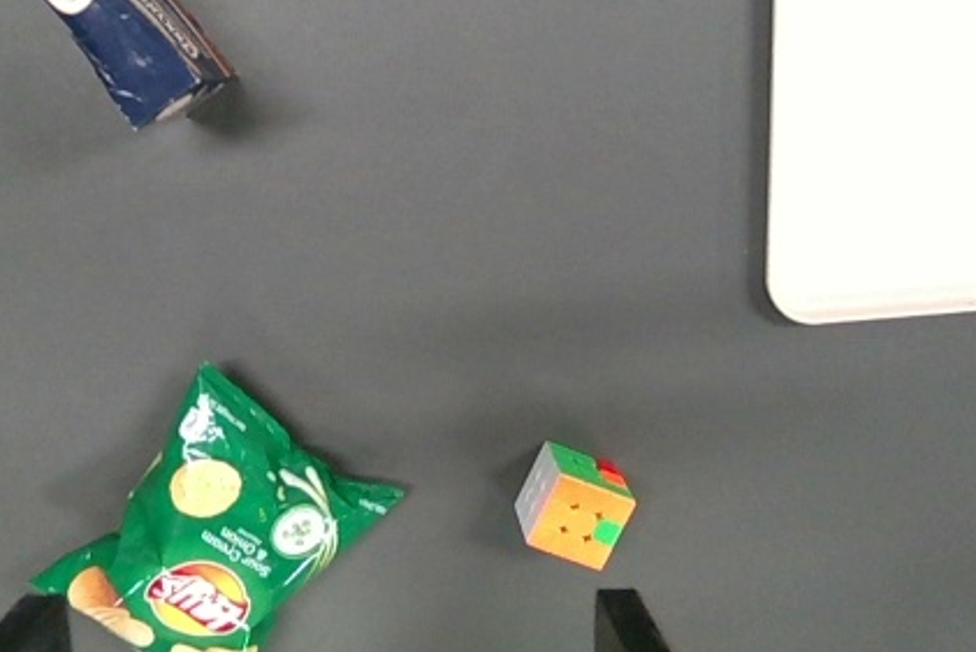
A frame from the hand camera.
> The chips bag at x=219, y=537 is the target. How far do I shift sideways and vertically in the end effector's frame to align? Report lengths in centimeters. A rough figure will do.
The gripper should go 9 cm left and 15 cm down.
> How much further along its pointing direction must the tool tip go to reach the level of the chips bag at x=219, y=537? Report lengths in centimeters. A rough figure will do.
Roughly 37 cm ahead of the tips.
